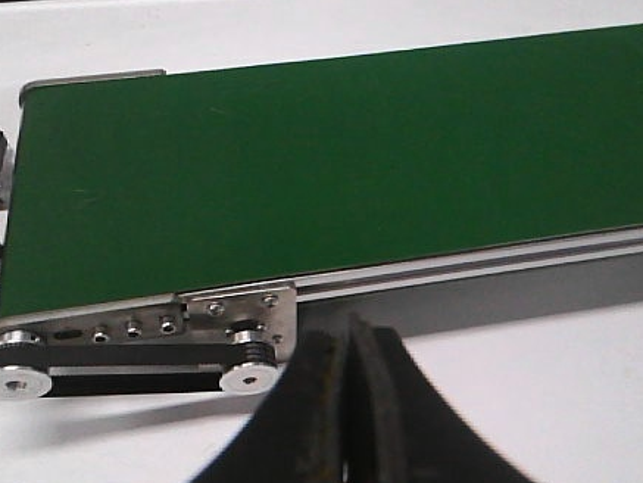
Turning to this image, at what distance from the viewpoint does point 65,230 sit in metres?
0.34

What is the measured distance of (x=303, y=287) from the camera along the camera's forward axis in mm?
331

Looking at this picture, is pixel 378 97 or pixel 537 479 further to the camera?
pixel 378 97

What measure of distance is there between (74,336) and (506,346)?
21.6 cm

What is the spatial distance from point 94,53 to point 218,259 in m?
0.27

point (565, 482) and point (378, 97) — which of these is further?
point (378, 97)

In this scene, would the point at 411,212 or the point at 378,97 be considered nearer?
the point at 411,212

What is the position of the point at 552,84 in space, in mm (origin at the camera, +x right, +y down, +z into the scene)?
(132, -89, 405)

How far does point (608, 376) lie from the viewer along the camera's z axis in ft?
1.22

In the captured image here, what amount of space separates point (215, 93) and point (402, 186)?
0.12 metres

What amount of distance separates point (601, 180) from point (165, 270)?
8.59 inches

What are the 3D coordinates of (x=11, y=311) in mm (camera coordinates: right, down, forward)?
(-132, 30, 315)

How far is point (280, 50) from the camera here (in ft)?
1.74

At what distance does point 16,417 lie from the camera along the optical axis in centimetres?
36.3

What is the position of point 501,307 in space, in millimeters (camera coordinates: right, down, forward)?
(99, 36, 399)

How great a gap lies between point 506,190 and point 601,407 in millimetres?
118

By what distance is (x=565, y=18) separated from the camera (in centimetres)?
55.7

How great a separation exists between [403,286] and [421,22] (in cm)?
28.4

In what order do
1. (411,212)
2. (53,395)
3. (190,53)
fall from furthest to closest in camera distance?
(190,53) > (411,212) > (53,395)

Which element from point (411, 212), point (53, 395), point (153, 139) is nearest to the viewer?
point (53, 395)

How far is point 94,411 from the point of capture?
14.35 inches

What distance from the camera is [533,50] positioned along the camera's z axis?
0.42 metres

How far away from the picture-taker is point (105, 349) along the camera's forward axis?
1.032 ft
